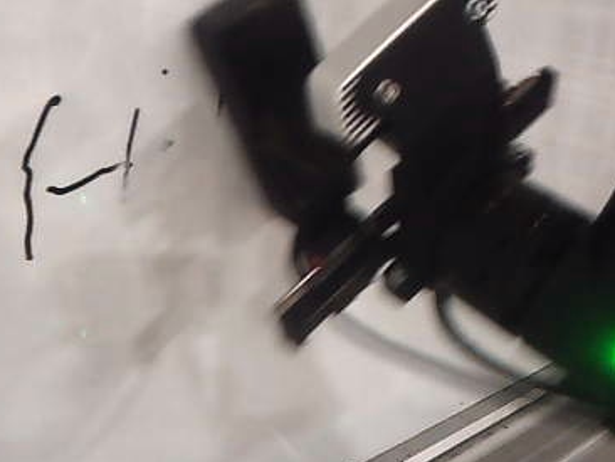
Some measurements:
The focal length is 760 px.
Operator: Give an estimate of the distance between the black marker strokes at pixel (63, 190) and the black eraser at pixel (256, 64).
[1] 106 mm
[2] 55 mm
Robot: 1
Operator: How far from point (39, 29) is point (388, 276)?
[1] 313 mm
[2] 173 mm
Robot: 2
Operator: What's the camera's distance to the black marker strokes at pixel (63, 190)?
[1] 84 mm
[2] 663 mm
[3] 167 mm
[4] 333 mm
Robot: 4
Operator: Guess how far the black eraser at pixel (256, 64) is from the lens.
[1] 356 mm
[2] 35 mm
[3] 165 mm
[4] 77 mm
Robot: 1
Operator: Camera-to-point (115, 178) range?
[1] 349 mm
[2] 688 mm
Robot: 1
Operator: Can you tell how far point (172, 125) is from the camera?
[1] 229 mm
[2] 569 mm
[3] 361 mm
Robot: 3
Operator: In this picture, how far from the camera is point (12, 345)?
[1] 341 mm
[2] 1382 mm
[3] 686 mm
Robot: 1
